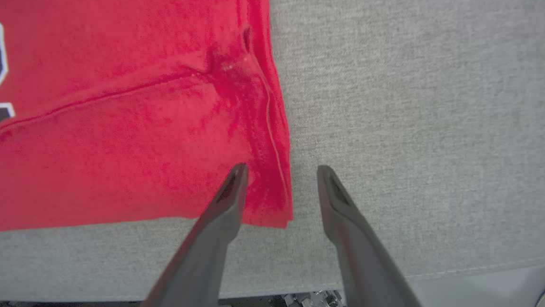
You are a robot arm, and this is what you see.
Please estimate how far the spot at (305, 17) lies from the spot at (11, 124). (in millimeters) About 156mm
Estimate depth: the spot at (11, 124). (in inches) About 4.4in
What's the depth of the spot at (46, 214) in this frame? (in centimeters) About 12.3cm
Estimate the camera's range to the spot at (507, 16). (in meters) About 0.100m
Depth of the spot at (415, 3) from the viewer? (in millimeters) About 101mm
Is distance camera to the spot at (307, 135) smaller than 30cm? Yes
